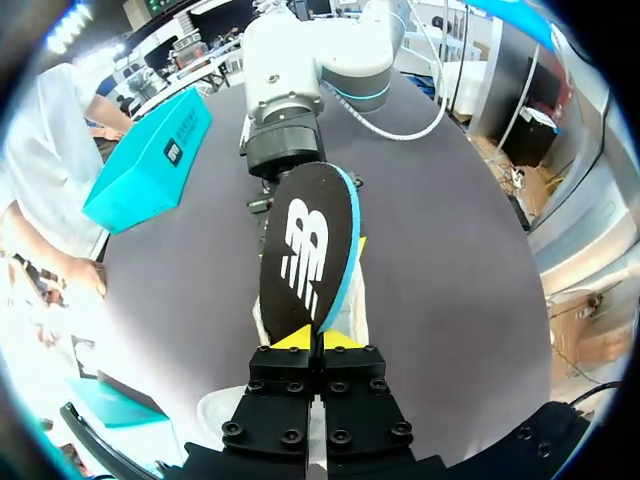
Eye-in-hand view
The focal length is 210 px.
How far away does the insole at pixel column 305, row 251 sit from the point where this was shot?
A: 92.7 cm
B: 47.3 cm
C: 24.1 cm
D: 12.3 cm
D
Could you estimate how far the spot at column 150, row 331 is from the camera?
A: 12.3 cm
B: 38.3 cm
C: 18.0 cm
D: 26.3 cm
D
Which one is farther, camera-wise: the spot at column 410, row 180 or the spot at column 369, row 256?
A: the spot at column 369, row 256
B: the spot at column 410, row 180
B
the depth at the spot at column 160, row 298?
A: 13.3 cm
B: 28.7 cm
B
